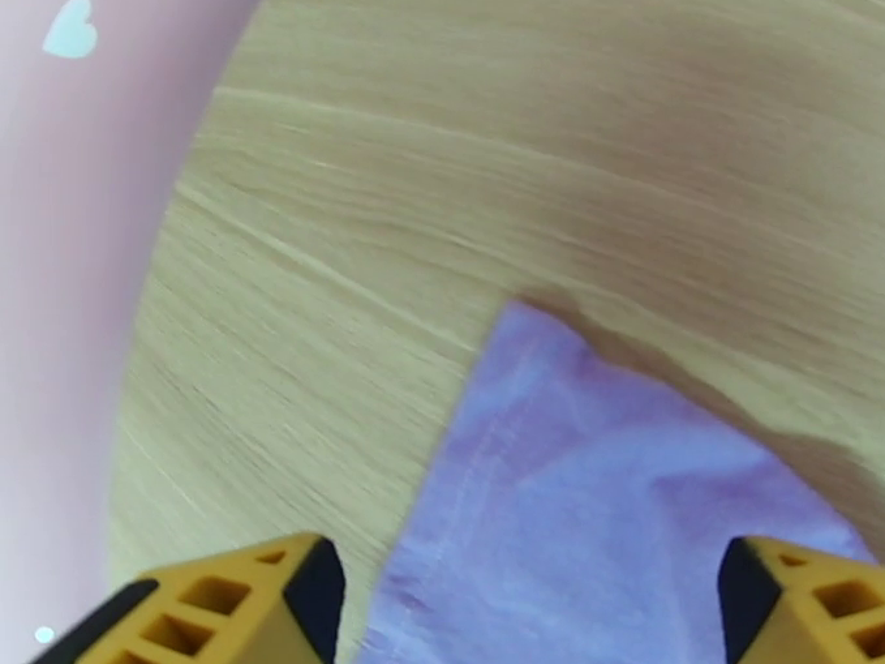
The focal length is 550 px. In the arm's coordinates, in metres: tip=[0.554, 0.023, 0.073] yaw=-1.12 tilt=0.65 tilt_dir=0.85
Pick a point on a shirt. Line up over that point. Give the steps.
Shirt: at (610, 518)
Where the gripper would land: (592, 494)
Offset right in the picture ≈ 0.005 m
Offset up in the picture ≈ -0.007 m
Picture right, in the arm's axes = (cos(yaw), sin(yaw)) = (cos(-1.12), sin(-1.12)) = (0.436, -0.900)
Picture up, in the arm's axes = (-sin(yaw), cos(yaw)) = (0.900, 0.436)
Move = offset right × picture right + offset up × picture up = 0.005 × (0.436, -0.900) + (-0.007) × (0.900, 0.436) = (-0.004, -0.008) m
New position = tip + move = (0.554, 0.023) + (-0.004, -0.008) = (0.550, 0.015) m
Length of the move = √((-0.004)² + (-0.008)²) = 0.009 m
Lined up before moving (within 0.02 m)? 0.009 < 0.02, so yes
